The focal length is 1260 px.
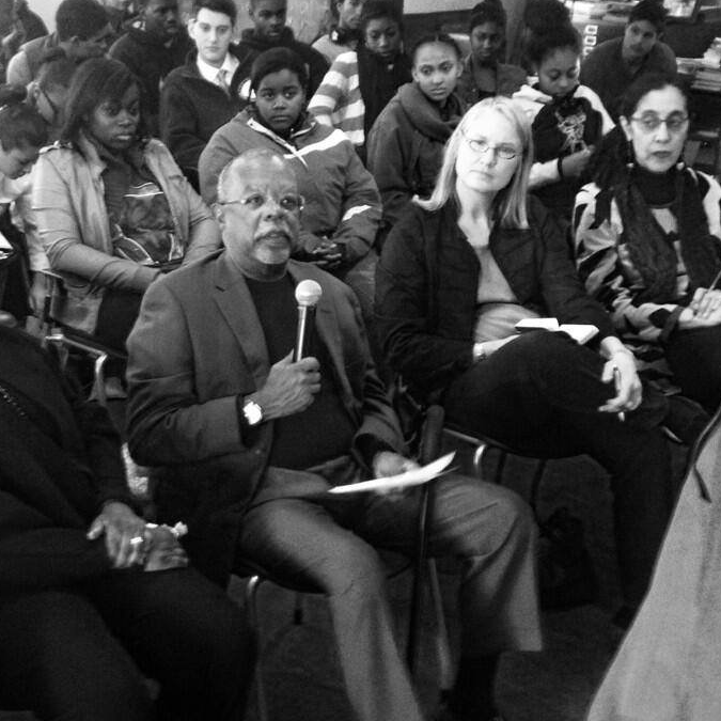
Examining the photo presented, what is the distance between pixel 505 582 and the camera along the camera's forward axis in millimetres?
2602

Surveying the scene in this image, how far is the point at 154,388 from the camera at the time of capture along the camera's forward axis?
2643 millimetres

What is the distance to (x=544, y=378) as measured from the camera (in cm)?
302

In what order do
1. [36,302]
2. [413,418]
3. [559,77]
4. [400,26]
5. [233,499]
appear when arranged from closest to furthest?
[233,499]
[413,418]
[36,302]
[559,77]
[400,26]

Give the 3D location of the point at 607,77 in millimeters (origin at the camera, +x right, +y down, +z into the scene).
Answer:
(1309, -1505, 6812)

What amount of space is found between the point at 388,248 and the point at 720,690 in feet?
8.72

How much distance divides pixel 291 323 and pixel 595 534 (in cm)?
143

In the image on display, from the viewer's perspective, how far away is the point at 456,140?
133 inches

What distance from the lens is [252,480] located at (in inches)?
101

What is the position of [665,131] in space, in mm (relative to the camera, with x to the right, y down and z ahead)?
(869, -651, 3655)

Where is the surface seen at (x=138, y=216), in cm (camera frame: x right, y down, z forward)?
(-70, -45, 394)

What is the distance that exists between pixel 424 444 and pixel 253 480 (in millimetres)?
513

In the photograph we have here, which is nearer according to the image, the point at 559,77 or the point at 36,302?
the point at 36,302

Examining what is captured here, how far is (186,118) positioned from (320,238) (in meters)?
1.27

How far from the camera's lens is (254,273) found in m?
2.80

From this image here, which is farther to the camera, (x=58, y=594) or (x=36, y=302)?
(x=36, y=302)

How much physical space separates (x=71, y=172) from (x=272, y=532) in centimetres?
178

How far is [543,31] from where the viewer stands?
17.0 feet

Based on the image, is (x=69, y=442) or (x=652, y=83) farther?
(x=652, y=83)

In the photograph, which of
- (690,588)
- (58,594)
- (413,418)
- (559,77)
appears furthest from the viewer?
(559,77)

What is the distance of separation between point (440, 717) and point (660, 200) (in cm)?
173

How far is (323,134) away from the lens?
460 centimetres

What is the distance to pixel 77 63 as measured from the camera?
5.16 meters
